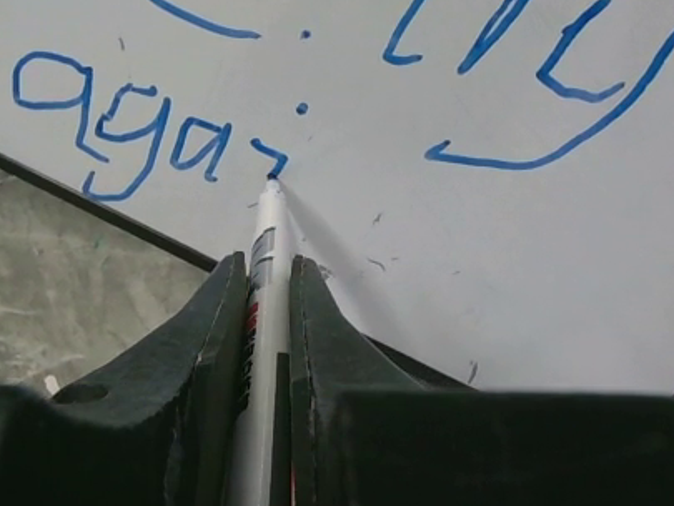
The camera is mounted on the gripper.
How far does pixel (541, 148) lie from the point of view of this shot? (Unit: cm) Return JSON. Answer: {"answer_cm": 17.8}
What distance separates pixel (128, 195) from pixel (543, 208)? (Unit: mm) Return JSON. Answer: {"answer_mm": 127}
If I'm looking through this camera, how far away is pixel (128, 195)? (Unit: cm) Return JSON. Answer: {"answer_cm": 20.9}
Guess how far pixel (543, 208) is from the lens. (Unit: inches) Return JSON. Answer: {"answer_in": 7.3}
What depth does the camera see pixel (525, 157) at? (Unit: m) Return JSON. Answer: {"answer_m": 0.180}
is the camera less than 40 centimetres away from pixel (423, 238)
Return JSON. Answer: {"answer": true}
